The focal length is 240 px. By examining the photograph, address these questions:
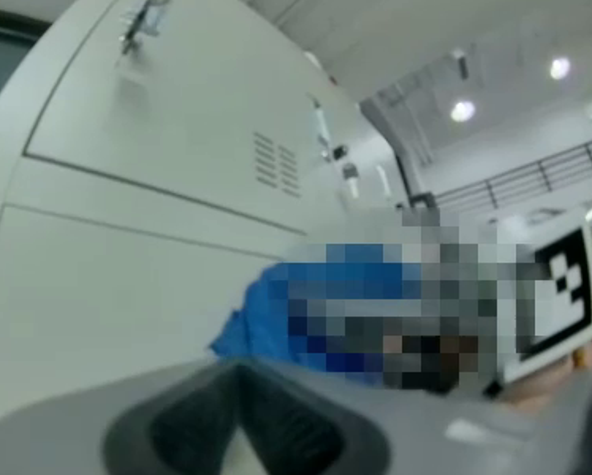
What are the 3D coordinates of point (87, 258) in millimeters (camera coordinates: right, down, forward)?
(-105, 11, 92)

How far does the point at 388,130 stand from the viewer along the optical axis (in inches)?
185.20

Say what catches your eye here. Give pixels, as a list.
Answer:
- cloth (304, 298)

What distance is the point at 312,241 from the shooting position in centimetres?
26.2

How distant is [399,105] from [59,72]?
18.399ft

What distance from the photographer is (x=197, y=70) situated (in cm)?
19.2

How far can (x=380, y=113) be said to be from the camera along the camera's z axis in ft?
14.08

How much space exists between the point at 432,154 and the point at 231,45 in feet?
18.74

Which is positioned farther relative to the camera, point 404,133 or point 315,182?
point 404,133

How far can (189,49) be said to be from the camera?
0.628 feet

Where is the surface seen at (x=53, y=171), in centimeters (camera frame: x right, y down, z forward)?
(-12.7, -3.7, 8.4)

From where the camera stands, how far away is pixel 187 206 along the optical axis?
0.15 metres

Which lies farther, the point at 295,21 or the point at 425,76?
the point at 425,76

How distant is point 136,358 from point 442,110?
5835 mm

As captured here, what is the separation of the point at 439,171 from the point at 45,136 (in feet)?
19.40

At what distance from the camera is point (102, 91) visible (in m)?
0.11

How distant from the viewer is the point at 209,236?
15.9cm

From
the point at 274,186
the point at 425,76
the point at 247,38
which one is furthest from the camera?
the point at 425,76
